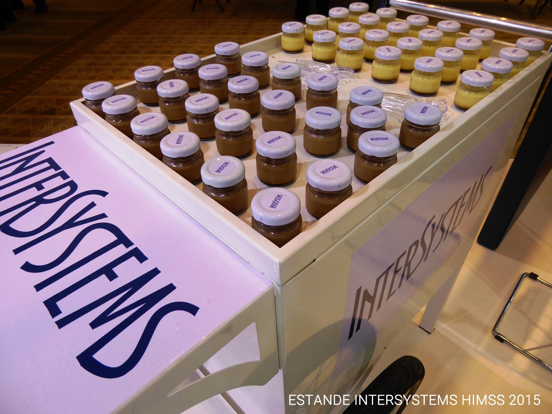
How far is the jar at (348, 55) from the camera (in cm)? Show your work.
Opposite edges: (354, 37), (354, 70)
True span: about 6.4 cm
Span in pixels = 70 - 37 = 33 px
Focal length: about 400 px
Distance from the camera = focal length * true span / span in pixels = 400 * 6.4 / 33 = 77.6 cm
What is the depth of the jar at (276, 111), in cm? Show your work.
Opposite edges: (278, 89), (278, 131)
True span: about 5.9 cm
Span in pixels = 131 - 89 = 42 px
Distance from the camera = focal length * true span / span in pixels = 400 * 5.9 / 42 = 56.2 cm
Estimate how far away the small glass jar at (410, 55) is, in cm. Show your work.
Opposite edges: (409, 36), (409, 71)
True span: about 6.6 cm
Span in pixels = 71 - 36 = 35 px
Distance from the camera = focal length * true span / span in pixels = 400 * 6.6 / 35 = 75.4 cm
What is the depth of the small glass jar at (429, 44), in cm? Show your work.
Opposite edges: (430, 28), (430, 56)
True span: about 5.5 cm
Span in pixels = 56 - 28 = 28 px
Distance from the camera = focal length * true span / span in pixels = 400 * 5.5 / 28 = 78.6 cm
